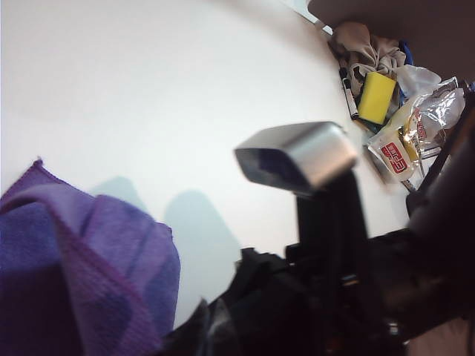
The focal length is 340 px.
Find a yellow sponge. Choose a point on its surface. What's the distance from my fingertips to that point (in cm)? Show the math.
Where the fingertips would meet: pixel (210, 313), depth ≈ 9.5 cm
Yellow sponge: pixel (378, 88), depth ≈ 76.9 cm
Ahead = object depth - fingertip depth = 76.9 - 9.5 = 67.4 cm
Right of the fingertips ≈ 31.6 cm
Down from the fingertips ≈ -24.3 cm
Straight-line distance = √(ahead² + right² + down²) = √(67.4² + 31.6² + (-24.3)²) = 78.3 cm
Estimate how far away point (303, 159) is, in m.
0.15
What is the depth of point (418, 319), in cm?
16.1
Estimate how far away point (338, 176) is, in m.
0.15
